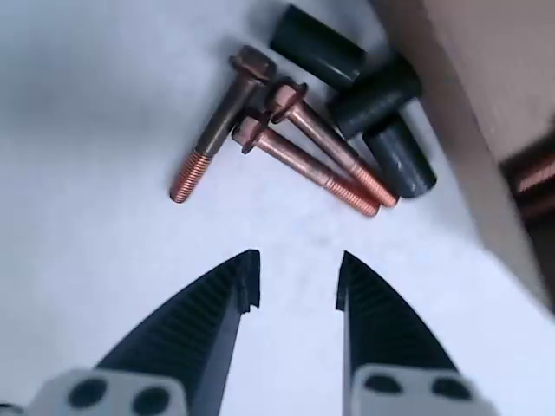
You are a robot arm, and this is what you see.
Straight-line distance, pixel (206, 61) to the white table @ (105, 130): 0.06 m.
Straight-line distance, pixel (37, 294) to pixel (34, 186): 0.07 m.
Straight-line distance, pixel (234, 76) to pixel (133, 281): 0.12 m.
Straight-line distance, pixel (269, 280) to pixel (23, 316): 0.14 m.
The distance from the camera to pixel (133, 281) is 0.22 m.
